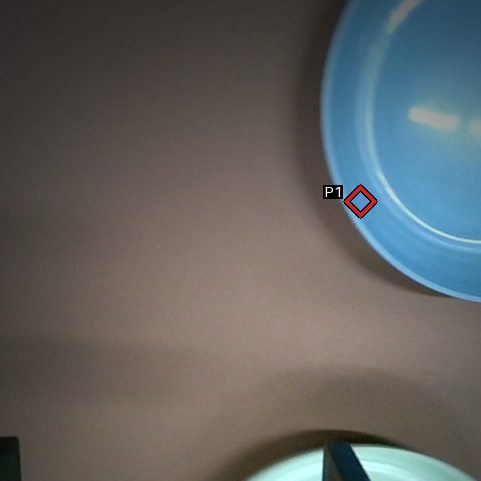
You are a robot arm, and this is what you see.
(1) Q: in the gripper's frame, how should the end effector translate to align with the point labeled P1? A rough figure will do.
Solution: Right by 88 mm; up by 89 mm
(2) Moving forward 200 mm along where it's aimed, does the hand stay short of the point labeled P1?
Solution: No
